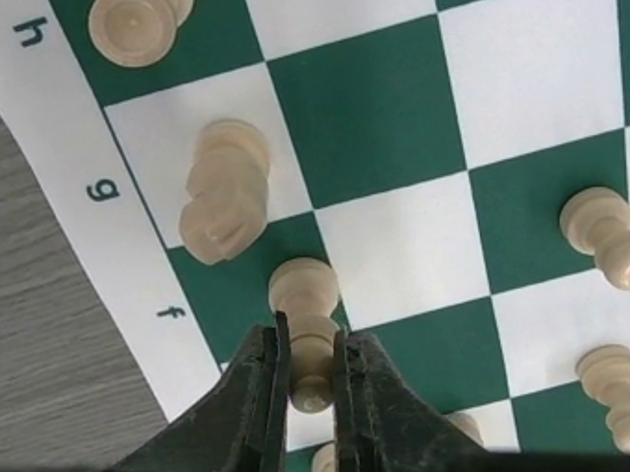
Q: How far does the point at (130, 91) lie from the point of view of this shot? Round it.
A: about 16 centimeters
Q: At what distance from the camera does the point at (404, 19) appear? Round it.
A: about 15 centimeters
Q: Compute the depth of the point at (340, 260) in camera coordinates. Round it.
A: about 18 centimeters
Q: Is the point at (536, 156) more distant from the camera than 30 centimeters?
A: no
